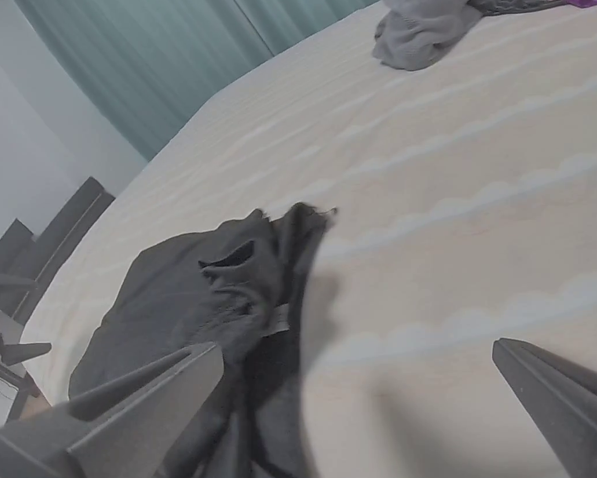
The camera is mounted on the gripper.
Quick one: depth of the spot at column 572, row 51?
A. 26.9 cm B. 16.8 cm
B
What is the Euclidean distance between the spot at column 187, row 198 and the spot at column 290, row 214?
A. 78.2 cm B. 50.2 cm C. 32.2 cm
C
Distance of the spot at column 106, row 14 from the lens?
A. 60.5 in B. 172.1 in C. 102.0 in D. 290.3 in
A
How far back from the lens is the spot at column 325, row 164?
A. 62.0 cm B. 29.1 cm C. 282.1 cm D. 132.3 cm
B
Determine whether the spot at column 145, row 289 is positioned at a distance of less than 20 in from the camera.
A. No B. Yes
B
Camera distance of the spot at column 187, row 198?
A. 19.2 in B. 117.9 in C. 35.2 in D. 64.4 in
A
